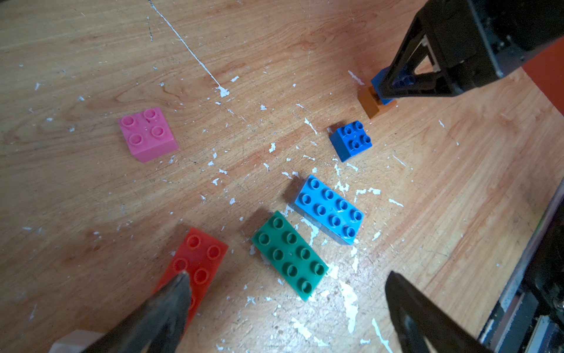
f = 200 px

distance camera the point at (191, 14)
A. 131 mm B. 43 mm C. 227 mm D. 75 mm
C
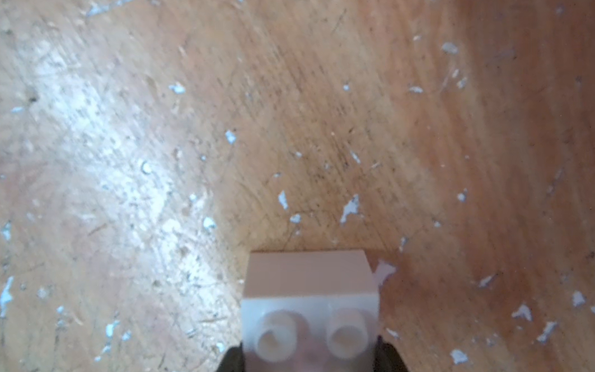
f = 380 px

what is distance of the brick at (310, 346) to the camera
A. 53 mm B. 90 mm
B
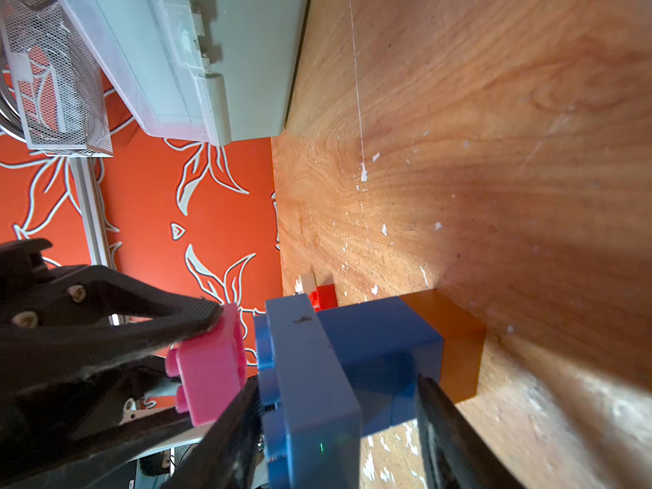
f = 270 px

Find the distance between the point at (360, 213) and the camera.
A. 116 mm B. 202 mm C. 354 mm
B
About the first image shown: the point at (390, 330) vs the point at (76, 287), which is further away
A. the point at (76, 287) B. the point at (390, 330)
B
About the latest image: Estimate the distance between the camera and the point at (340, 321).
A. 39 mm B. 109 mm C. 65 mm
B
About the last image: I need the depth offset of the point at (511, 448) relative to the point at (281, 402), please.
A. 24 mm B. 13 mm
A
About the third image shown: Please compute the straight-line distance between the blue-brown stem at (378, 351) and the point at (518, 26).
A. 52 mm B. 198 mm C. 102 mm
C
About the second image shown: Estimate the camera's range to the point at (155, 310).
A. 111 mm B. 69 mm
A
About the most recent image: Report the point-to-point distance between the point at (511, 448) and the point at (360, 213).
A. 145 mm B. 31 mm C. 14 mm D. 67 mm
A
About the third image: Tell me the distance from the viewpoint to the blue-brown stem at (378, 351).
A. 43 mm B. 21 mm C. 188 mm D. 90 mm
D
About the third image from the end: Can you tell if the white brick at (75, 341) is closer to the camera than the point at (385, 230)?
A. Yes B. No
A
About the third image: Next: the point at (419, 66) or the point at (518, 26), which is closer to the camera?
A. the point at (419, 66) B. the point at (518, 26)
B
